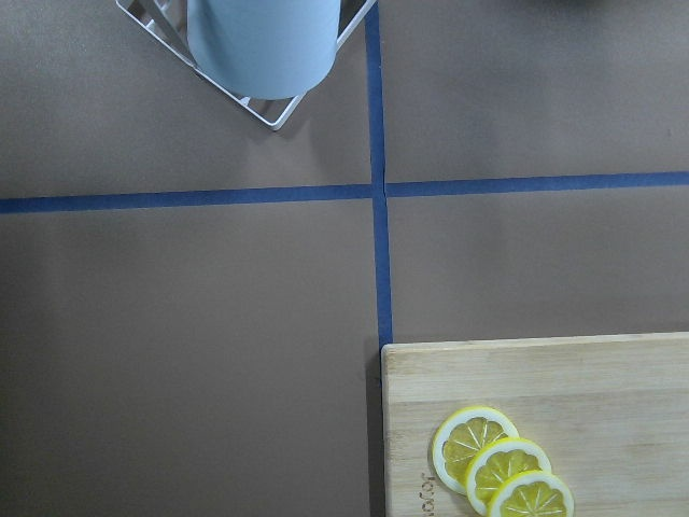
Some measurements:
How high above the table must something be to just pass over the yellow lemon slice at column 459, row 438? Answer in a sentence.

Measured up from the table, the highest point of the yellow lemon slice at column 459, row 438 is at 1.8 cm.

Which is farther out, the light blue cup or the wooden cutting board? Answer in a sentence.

Between the light blue cup and the wooden cutting board, the more distant from the lens is the wooden cutting board.

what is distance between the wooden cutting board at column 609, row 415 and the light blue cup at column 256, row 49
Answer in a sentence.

The direct distance between the wooden cutting board at column 609, row 415 and the light blue cup at column 256, row 49 works out to 31.7 cm.

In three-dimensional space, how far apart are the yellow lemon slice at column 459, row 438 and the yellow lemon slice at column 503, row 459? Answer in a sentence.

From the yellow lemon slice at column 459, row 438 to the yellow lemon slice at column 503, row 459 it is 3.1 cm.

